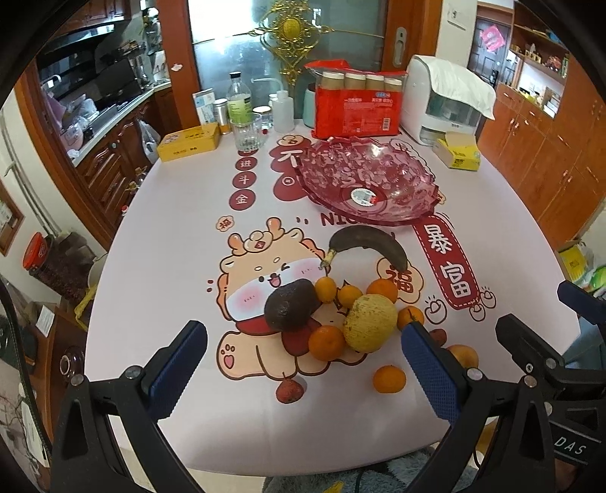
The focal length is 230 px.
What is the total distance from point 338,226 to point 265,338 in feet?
0.751

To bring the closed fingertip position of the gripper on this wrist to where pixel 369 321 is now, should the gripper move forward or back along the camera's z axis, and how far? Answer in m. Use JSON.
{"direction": "forward", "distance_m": 0.113}

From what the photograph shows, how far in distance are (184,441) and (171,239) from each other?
35.0cm

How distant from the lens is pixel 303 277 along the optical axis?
35.2 cm

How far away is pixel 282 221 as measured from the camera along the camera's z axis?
416mm

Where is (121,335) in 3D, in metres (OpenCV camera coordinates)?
(-0.302, 0.131, 0.287)

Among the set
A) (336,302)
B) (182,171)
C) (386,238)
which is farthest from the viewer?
(182,171)

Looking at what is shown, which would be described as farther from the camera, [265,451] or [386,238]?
[386,238]

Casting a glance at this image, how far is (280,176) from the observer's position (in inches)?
19.47

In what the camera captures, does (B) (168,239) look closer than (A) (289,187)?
Yes

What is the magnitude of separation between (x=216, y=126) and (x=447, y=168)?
68.6cm

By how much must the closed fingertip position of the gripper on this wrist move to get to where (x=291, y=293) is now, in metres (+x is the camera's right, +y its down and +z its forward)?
(-0.013, 0.010, 0.152)

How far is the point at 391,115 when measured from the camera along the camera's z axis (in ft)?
1.854

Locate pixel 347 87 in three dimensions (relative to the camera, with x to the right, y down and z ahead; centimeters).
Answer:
(12.0, -44.6, 48.4)

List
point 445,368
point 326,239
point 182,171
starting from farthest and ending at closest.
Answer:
point 182,171, point 326,239, point 445,368

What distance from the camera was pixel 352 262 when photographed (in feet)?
1.204

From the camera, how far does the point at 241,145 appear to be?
0.553 m

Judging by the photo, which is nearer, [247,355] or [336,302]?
[247,355]

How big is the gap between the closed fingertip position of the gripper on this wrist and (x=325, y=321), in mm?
193

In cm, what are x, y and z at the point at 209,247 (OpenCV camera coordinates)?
(-16.1, -1.7, 38.4)

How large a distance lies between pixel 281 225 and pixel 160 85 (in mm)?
2122

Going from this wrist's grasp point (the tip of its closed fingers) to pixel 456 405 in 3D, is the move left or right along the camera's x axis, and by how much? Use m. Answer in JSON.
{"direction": "right", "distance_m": 0.053}

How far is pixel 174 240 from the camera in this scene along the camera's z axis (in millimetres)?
394

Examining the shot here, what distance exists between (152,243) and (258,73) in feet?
1.986

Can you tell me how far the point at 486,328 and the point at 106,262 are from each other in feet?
2.436

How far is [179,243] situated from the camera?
390 millimetres

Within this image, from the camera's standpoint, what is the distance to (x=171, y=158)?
0.559 m
